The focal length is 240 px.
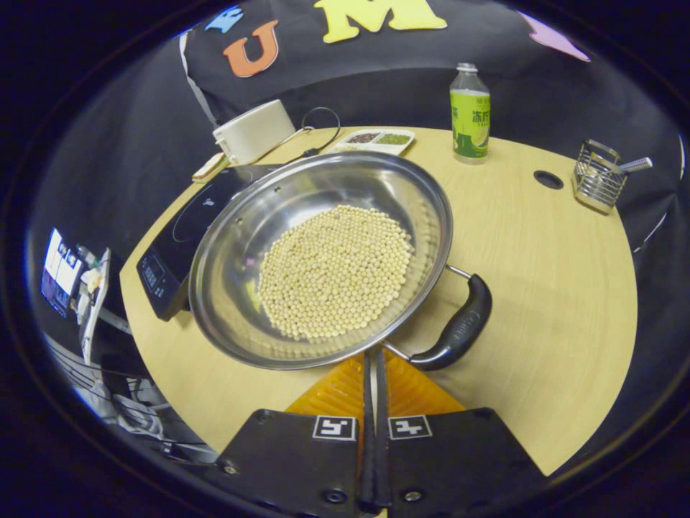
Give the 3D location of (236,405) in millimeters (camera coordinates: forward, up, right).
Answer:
(192, -187, -132)

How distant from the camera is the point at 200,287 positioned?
20.3cm

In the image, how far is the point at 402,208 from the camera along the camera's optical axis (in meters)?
0.227

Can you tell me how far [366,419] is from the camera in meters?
0.070

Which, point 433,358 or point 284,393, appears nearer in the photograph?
point 433,358

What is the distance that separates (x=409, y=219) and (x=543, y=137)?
21.39 inches

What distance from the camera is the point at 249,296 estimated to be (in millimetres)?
233

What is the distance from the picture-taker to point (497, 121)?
392mm

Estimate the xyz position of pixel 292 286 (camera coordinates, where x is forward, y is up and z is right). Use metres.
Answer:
(0.236, -0.033, -0.056)

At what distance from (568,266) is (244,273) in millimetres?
383

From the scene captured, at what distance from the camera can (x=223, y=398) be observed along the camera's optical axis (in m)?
0.201

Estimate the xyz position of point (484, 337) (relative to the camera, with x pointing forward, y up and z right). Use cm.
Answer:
(17.1, -8.2, 12.7)

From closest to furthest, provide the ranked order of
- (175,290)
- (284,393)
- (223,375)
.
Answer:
1. (284,393)
2. (223,375)
3. (175,290)

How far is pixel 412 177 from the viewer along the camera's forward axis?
0.672 feet

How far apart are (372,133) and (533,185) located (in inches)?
14.48

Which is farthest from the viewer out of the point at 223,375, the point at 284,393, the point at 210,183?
the point at 210,183

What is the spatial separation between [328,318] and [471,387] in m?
0.150

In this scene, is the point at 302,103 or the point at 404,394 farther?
the point at 302,103

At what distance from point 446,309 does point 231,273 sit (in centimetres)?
23.4

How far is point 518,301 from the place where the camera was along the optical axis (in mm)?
177

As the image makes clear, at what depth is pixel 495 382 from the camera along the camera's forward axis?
0.463 feet

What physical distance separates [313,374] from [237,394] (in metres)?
0.107

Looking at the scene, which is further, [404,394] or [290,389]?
[290,389]
